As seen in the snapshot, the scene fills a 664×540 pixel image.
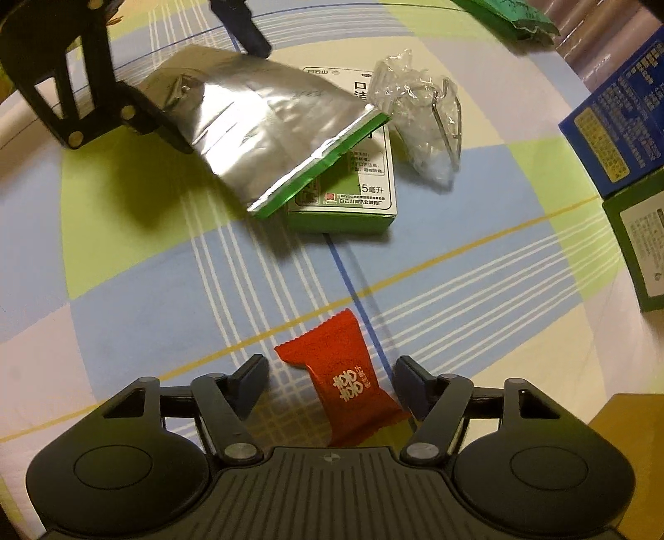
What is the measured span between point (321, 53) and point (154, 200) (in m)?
0.17

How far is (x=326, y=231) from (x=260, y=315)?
5.7cm

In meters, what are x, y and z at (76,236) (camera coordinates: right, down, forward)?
(-0.164, -0.034, 0.152)

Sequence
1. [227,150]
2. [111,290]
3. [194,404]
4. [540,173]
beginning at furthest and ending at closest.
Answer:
[540,173], [111,290], [227,150], [194,404]

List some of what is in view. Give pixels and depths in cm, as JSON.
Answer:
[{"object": "red candy", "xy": [344, 382], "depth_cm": 15.3}, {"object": "counter", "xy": [125, 270], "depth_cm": 15.3}]

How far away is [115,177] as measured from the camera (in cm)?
16.3

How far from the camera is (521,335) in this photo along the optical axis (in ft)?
0.57

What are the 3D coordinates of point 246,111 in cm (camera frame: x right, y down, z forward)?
(-3.9, -8.5, 13.0)

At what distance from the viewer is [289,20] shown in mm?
206

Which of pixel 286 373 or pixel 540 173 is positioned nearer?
pixel 286 373

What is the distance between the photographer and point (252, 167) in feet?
0.42

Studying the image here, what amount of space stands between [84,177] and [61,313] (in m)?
0.10

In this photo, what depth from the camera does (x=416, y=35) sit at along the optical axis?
0.719ft

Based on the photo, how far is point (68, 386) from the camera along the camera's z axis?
0.14 m

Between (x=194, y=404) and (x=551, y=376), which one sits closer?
(x=194, y=404)

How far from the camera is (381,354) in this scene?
162 mm

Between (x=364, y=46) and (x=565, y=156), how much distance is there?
0.21 m

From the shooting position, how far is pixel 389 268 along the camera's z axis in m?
0.17
